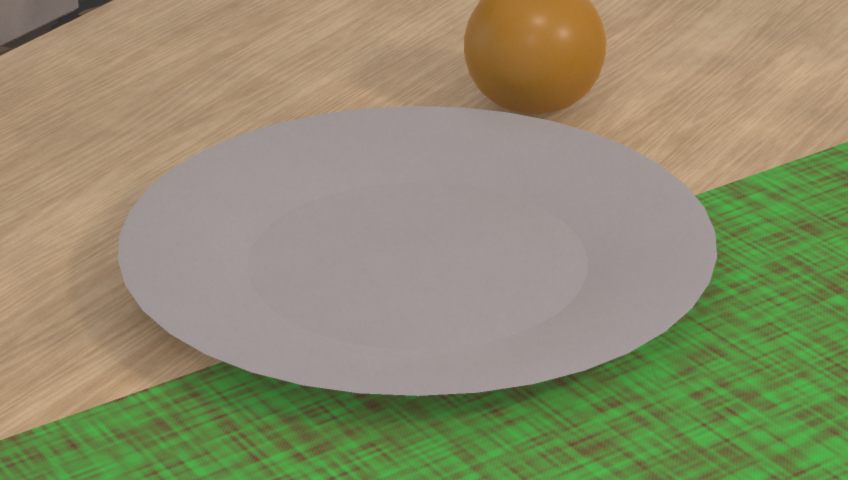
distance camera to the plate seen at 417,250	0.896 metres
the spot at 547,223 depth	0.916 metres
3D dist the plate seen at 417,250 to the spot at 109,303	0.131 metres
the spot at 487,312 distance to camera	0.851 metres
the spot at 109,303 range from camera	0.867 metres
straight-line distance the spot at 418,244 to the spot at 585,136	0.110 metres
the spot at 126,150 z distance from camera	0.990 metres
